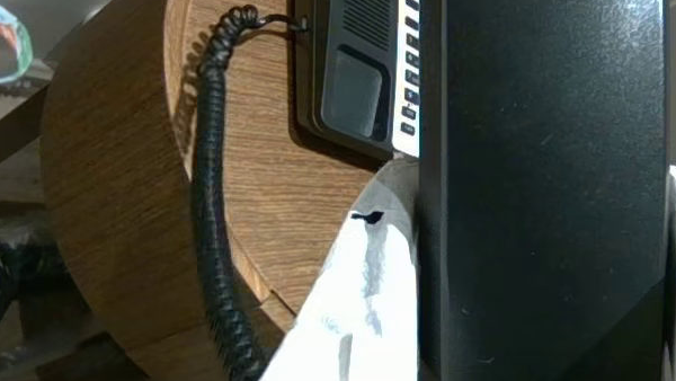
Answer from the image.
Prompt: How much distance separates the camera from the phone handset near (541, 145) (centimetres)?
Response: 10.9

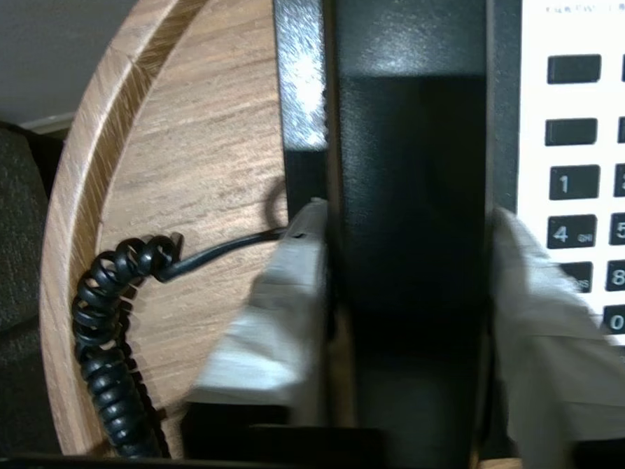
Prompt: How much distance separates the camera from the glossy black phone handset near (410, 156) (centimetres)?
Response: 10.8

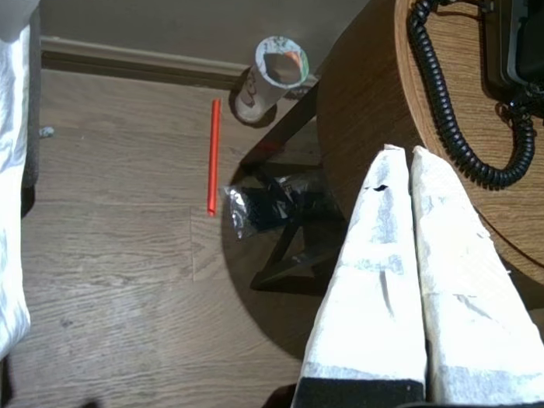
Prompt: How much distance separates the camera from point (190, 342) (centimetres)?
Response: 86.4

